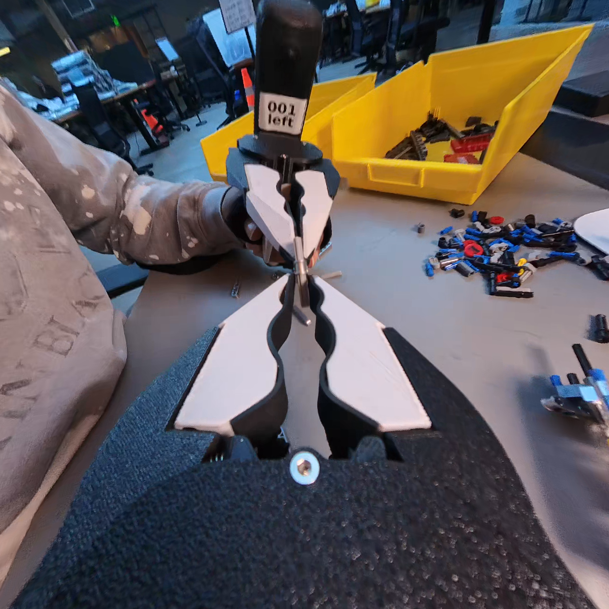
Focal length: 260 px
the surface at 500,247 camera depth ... 0.25 m
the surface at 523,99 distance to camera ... 0.25 m
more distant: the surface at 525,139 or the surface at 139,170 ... The surface at 139,170
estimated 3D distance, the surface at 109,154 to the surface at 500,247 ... 0.49 m
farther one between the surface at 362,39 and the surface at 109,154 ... The surface at 362,39
